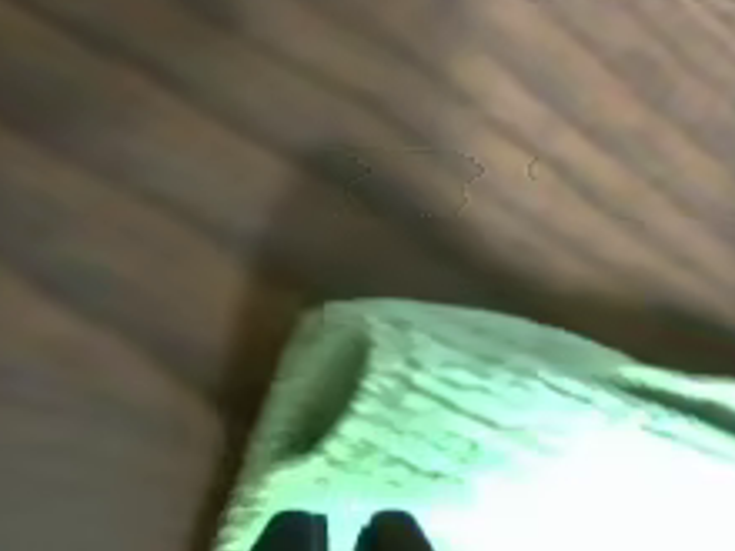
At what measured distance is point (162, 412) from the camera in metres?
0.153

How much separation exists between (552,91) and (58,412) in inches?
3.83

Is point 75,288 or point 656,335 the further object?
point 656,335

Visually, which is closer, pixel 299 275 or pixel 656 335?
pixel 299 275

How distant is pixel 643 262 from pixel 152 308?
0.331 ft

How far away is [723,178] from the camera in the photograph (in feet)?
0.712

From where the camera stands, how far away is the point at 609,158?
0.197m

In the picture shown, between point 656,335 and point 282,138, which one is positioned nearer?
point 282,138

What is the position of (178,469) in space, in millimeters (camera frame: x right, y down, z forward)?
(-27, 27, 157)

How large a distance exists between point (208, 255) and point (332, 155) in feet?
0.080

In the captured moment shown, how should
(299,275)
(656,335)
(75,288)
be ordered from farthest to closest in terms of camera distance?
(656,335) > (299,275) > (75,288)

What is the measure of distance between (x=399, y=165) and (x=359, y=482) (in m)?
0.050

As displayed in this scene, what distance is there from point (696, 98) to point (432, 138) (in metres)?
0.066

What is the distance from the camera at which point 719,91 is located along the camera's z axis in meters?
0.213

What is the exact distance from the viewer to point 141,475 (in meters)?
0.153

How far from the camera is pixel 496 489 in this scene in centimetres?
16.1

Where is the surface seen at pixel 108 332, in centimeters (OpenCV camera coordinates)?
(-3.5, 0.7, 14.6)

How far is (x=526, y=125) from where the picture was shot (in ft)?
0.602

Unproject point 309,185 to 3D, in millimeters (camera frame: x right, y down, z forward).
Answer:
(-9, -14, 160)

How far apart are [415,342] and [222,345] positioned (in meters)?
0.028

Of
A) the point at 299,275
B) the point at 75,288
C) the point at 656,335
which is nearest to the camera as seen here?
the point at 75,288

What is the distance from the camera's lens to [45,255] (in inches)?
5.45

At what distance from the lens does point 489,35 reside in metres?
0.175
